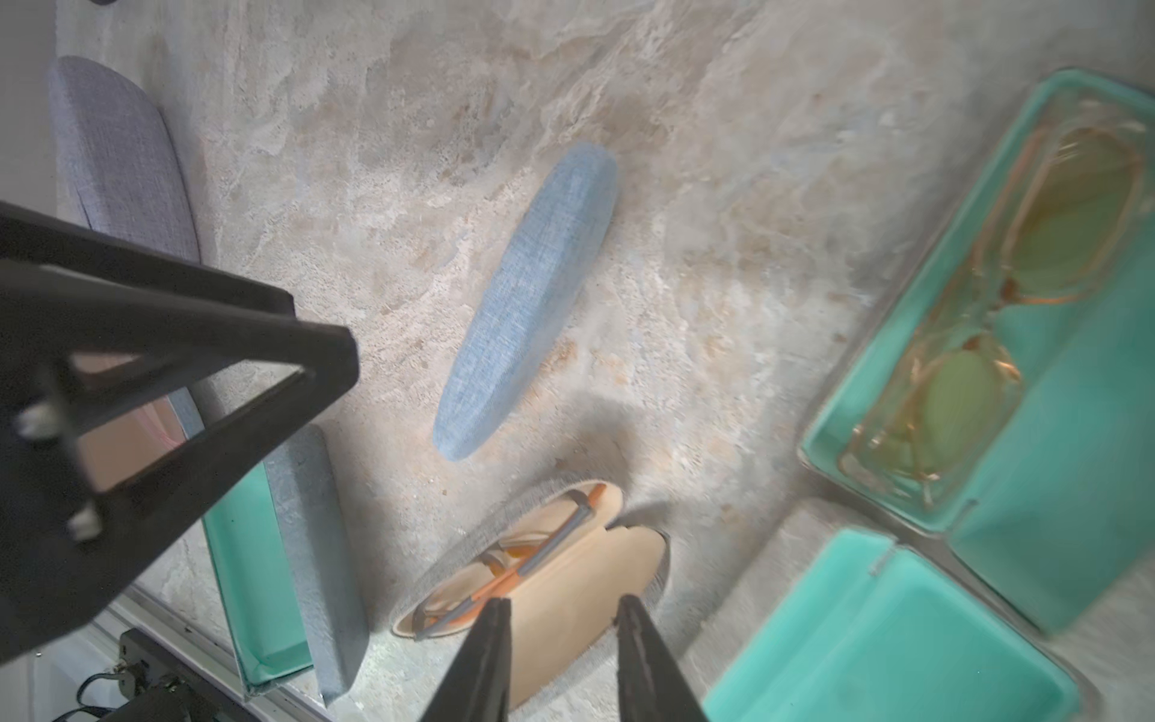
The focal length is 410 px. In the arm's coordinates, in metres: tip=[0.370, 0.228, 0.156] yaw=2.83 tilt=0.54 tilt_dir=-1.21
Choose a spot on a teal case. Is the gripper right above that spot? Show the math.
Teal case: at (880, 645)
Spot straight below the gripper: (653, 461)
Error right in the image ≈ 0.105 m
Error up in the image ≈ -0.066 m
Image right, in the arm's axes = (cos(yaw), sin(yaw)) = (cos(2.83), sin(2.83)) = (-0.952, 0.307)
Image up, in the arm's axes = (-sin(yaw), cos(yaw)) = (-0.307, -0.952)
Move = error right × image right + error up × image up = 0.105 × (-0.952, 0.307) + (-0.066) × (-0.307, -0.952) = (-0.080, 0.095) m
New position = tip + move = (0.370, 0.228) + (-0.080, 0.095) = (0.290, 0.323) m
Length of the move = √((-0.080)² + 0.095²) = 0.124 m
Lined up (within 0.02 m)? 0.124 ≥ 0.02, so no
